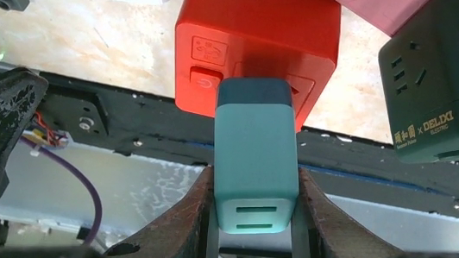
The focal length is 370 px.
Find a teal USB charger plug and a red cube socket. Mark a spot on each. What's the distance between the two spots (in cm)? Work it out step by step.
Teal USB charger plug: pixel (255, 153), depth ≈ 11.6 cm
Red cube socket: pixel (258, 23), depth ≈ 13.3 cm
Gap across the image ≈ 4.4 cm
Depth gap = 13.3 - 11.6 = 1.7 cm
Straight-line distance = √(gap across the image² + depth gap²) = √(4.4² + 1.7²) = 4.7 cm
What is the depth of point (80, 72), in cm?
30.6
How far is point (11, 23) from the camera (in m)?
0.266
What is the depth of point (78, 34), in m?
0.266
